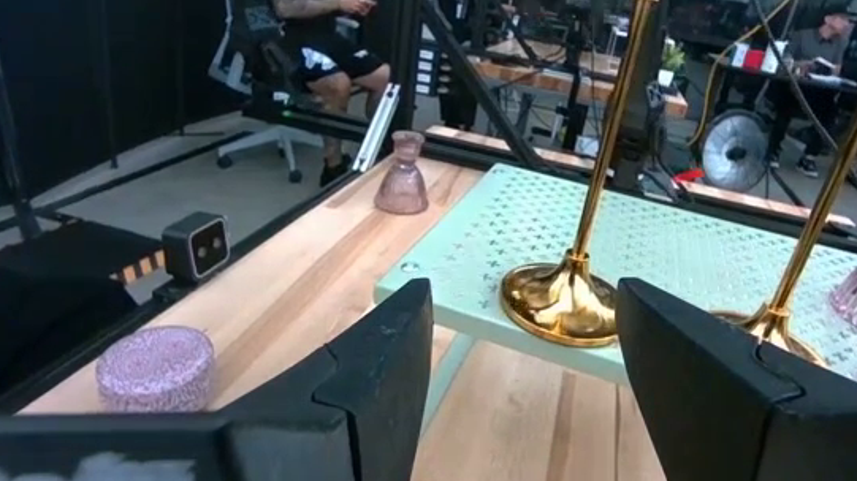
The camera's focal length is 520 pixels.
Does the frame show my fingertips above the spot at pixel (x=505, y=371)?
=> Yes.
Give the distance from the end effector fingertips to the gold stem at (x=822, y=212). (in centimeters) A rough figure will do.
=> I estimate 17 cm.
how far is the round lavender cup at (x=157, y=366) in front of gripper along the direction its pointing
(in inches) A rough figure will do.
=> 6 in along the approach axis.
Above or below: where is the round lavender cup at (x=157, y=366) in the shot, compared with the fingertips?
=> The round lavender cup at (x=157, y=366) appears below the fingertips in the shot.
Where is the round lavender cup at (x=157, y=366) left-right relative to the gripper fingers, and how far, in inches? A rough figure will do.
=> Should be 8 in to the left.
